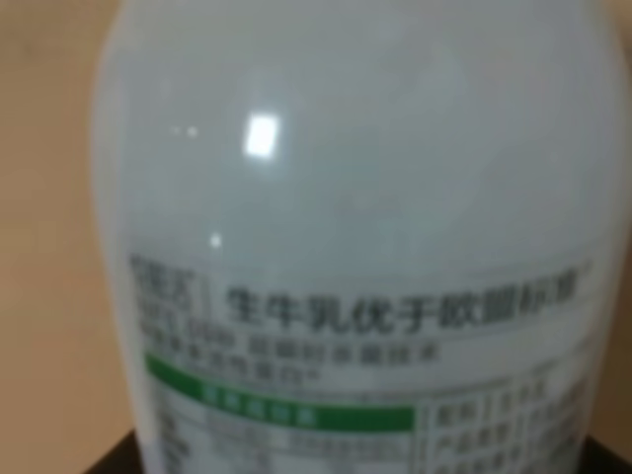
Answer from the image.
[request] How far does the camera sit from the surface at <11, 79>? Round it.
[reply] That's 19 centimeters.
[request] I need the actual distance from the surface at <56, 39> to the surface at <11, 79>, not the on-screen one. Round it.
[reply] Around 2 centimeters.
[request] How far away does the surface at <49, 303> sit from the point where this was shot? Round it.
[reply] 20 centimeters or so.
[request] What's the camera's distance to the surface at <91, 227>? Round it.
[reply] Approximately 20 centimeters.
